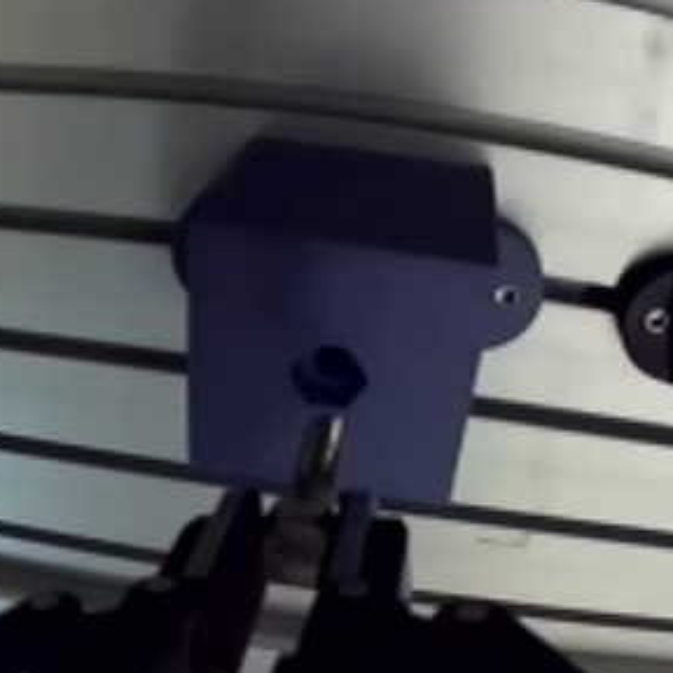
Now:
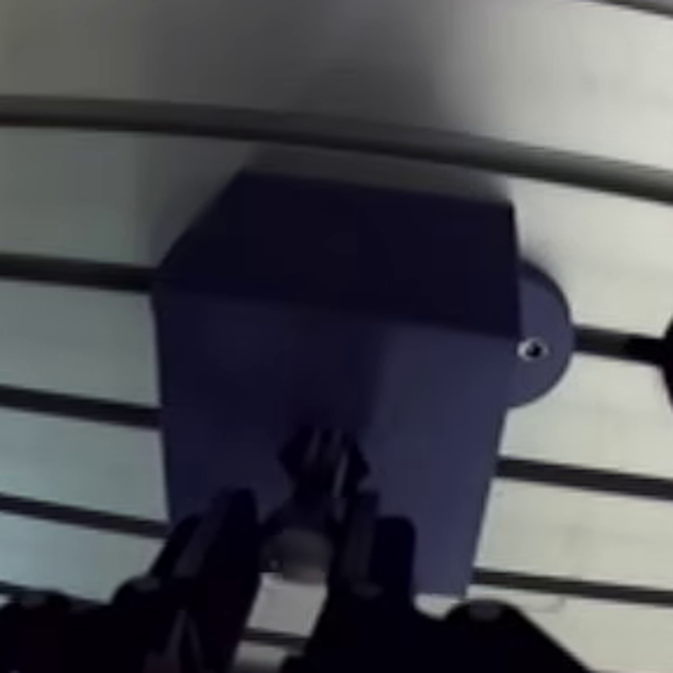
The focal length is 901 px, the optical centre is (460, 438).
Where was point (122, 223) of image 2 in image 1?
[147, 181]
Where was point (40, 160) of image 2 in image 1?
[72, 123]
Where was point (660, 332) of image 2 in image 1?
[613, 281]
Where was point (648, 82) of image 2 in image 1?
[605, 62]
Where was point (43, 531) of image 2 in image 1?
[52, 471]
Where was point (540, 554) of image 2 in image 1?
[507, 489]
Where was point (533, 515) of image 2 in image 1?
[502, 452]
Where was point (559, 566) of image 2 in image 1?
[524, 501]
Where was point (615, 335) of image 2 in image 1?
[576, 284]
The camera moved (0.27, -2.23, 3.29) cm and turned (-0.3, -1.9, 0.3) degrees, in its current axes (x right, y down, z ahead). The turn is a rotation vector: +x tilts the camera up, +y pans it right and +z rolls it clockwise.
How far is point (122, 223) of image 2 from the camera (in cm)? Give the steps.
Match in image 1: (147, 181)
Lens distortion: too large to triangulate
Depth ≈ 23.5 cm
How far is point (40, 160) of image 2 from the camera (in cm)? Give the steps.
Match in image 1: (72, 123)
Lens distortion: too large to triangulate
Depth ≈ 22.3 cm
